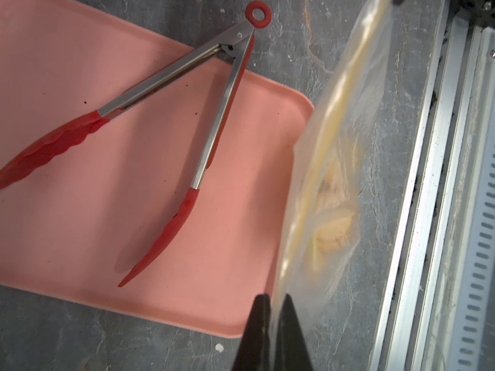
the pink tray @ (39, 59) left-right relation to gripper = left
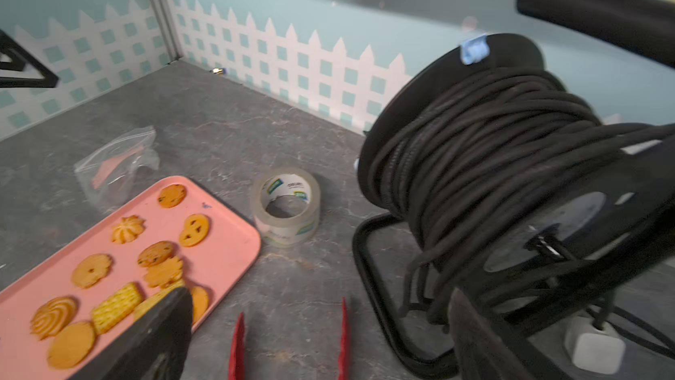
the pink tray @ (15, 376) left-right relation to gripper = left
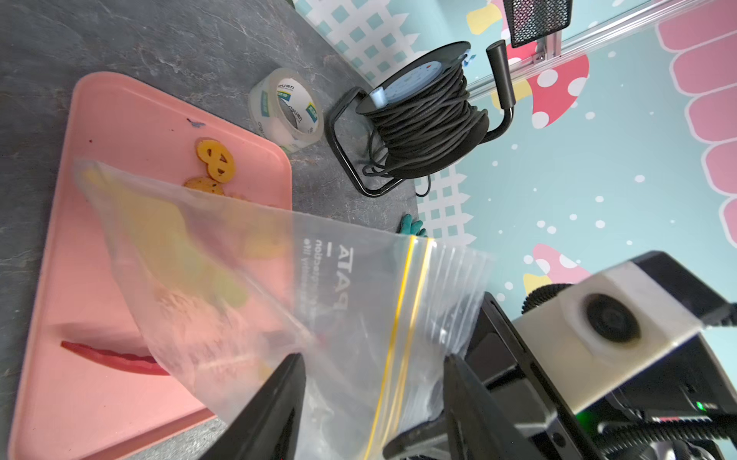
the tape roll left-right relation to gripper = left
